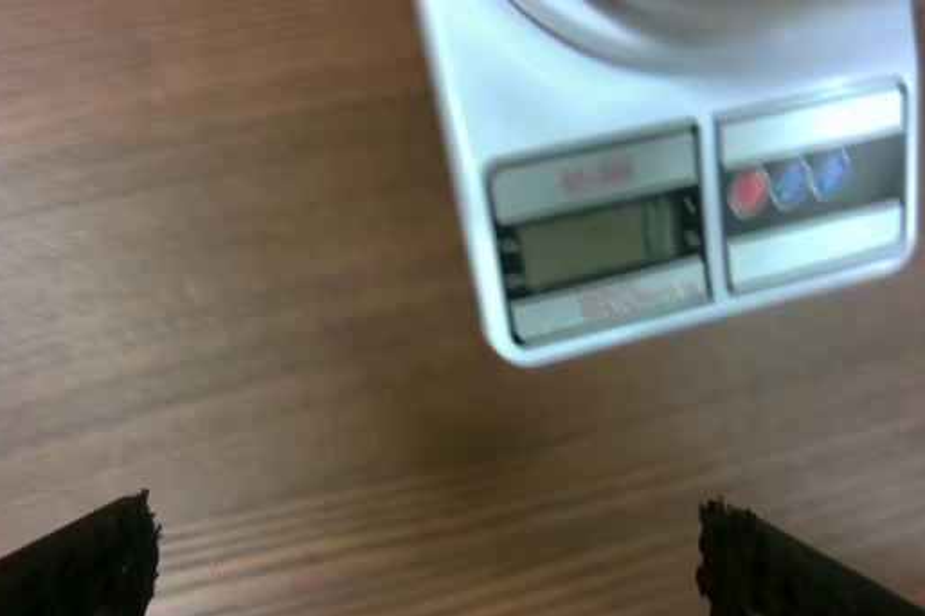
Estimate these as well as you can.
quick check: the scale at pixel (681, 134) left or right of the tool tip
Right.

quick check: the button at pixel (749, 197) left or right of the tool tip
Right.

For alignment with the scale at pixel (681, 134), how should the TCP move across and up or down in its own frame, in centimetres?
Right: 7.2 cm, then up: 4.7 cm.

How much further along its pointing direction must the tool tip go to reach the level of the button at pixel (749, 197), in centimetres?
About 11.0 cm.

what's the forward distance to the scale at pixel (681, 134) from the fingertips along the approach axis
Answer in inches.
About 4.3 in.

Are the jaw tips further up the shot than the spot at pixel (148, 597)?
Yes.

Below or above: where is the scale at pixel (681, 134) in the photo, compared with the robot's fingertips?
Above.

